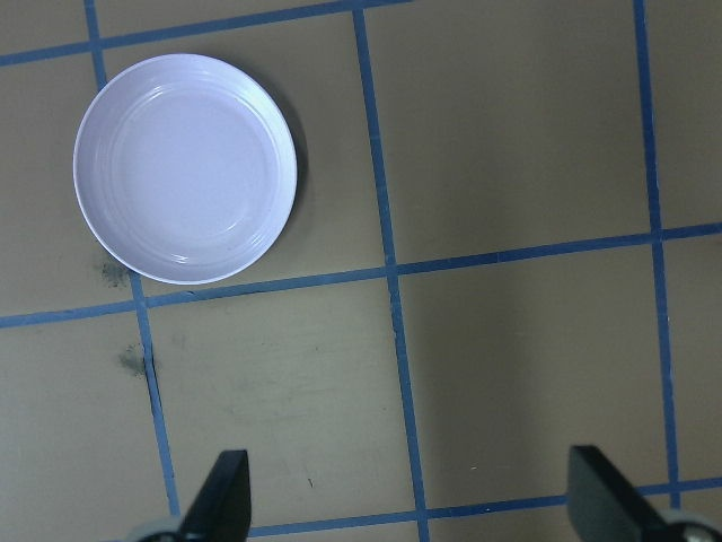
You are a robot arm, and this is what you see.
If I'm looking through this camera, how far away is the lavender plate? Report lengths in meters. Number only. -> 0.48
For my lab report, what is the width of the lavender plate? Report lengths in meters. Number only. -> 0.20
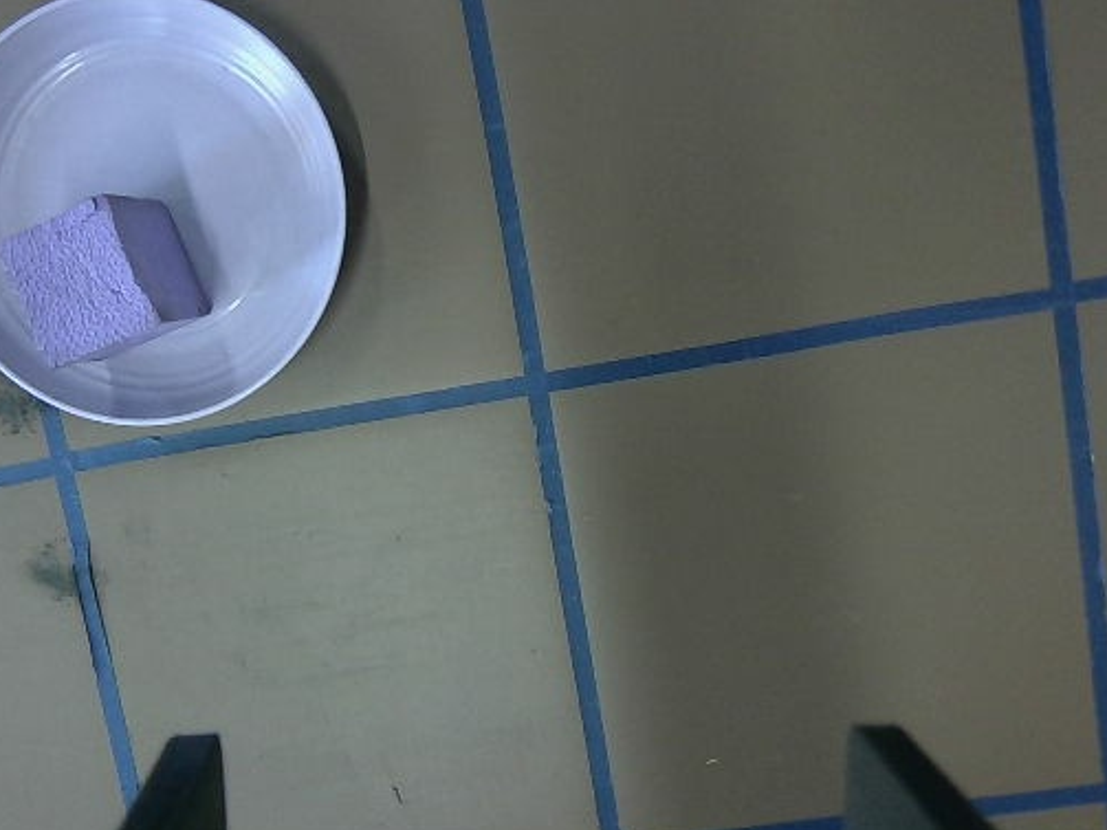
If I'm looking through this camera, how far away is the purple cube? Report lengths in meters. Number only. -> 0.42
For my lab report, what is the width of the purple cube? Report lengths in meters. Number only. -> 0.08
